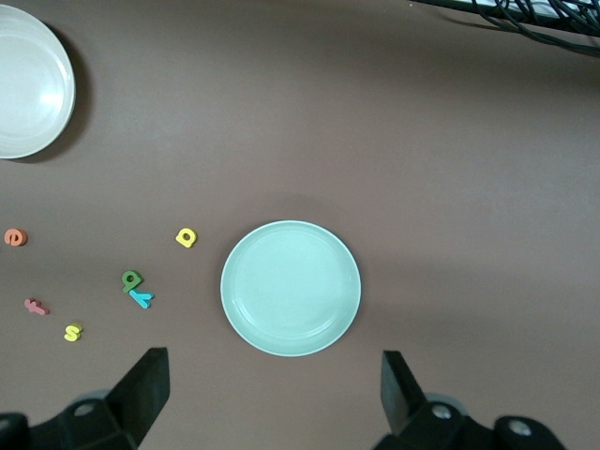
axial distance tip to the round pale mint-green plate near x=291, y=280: 36.7 cm
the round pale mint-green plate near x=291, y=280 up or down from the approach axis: down
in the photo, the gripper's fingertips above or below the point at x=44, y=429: above
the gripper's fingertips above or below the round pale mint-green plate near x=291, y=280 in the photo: below
